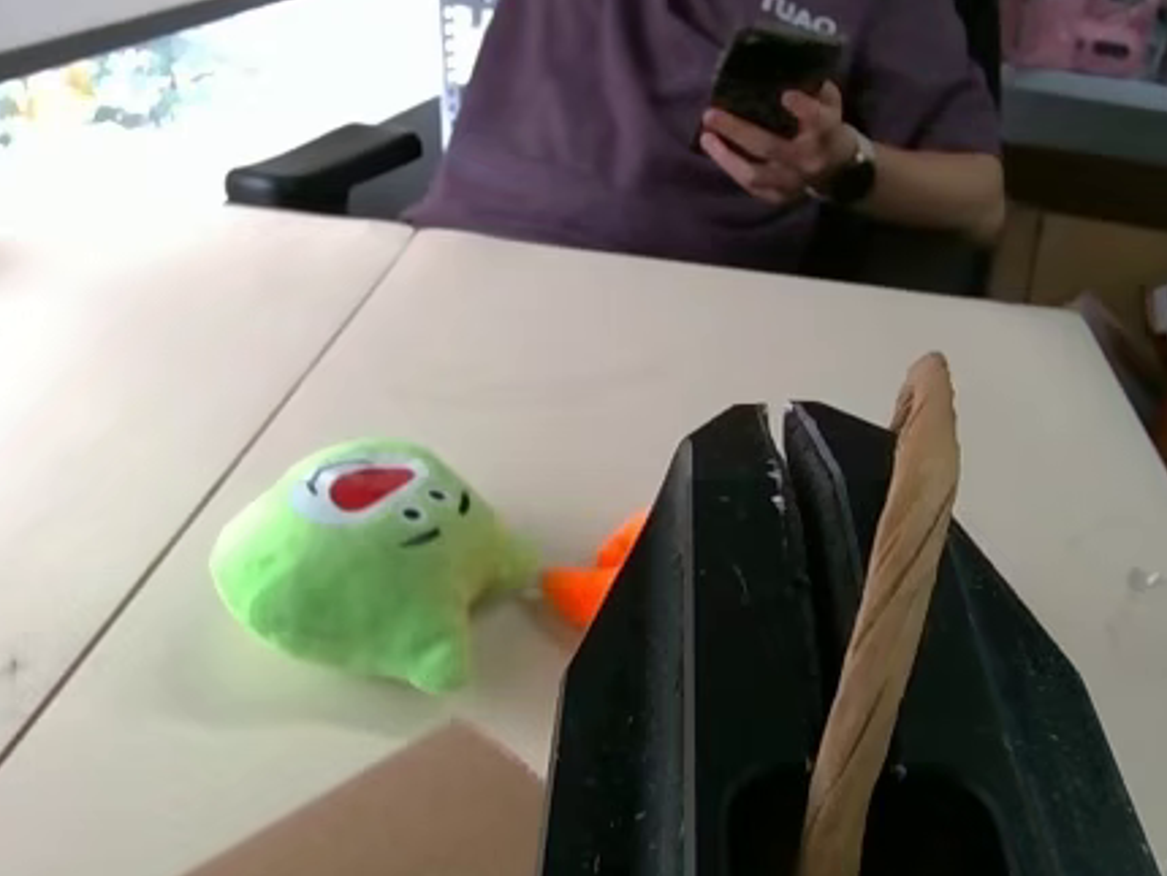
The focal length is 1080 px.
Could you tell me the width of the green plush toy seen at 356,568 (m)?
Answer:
0.076 m.
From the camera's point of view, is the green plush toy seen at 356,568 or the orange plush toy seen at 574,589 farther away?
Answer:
The orange plush toy.
